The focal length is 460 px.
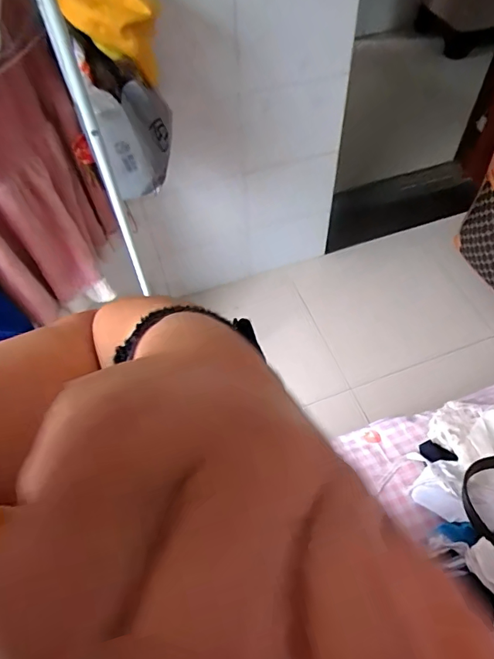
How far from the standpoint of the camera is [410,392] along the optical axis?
1645mm

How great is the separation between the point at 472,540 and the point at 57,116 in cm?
113.2

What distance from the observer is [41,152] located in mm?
996

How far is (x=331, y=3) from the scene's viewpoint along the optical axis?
3.423 feet

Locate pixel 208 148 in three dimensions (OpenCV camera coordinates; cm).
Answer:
(-11.2, -53.5, 137.0)

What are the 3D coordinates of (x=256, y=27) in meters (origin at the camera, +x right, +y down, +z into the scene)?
(0.023, -0.666, 1.022)

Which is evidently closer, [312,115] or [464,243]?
[312,115]

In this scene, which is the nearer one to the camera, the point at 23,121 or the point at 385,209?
the point at 23,121

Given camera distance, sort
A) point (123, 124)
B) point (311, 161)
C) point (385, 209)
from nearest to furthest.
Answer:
point (123, 124), point (311, 161), point (385, 209)

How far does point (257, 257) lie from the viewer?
1.710m

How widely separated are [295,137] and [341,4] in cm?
36.5

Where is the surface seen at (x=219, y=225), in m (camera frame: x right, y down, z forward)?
(-0.092, -0.358, 1.594)

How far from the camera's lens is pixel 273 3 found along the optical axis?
979 millimetres

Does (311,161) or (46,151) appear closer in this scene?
(46,151)

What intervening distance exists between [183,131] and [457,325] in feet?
3.748

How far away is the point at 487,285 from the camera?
1595 mm

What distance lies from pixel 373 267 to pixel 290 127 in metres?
0.665

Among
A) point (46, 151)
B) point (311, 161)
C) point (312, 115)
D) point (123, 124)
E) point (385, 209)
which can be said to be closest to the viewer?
point (123, 124)

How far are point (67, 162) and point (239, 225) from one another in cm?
66.7

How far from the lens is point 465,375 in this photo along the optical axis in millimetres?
1608

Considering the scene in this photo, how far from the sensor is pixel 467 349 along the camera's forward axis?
1.587 metres

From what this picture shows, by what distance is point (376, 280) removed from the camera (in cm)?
175.5

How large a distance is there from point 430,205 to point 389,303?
46.0cm
